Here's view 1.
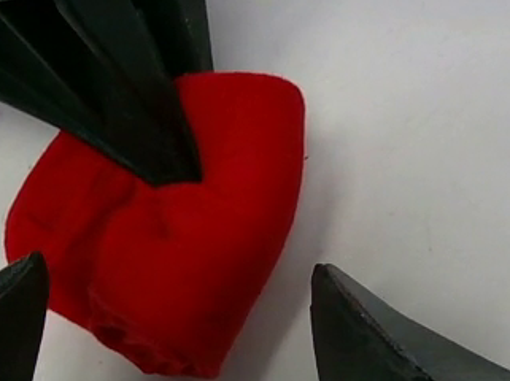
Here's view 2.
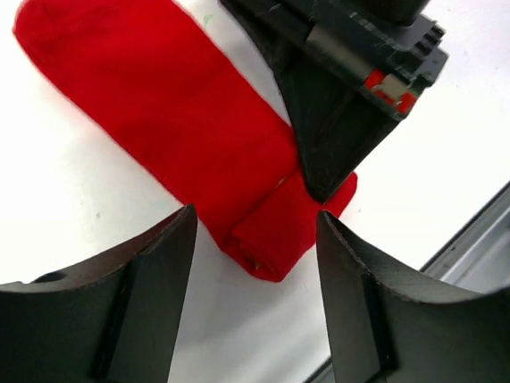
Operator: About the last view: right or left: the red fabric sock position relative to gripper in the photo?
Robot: Left
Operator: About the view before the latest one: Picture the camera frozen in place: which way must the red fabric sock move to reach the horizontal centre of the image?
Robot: Right
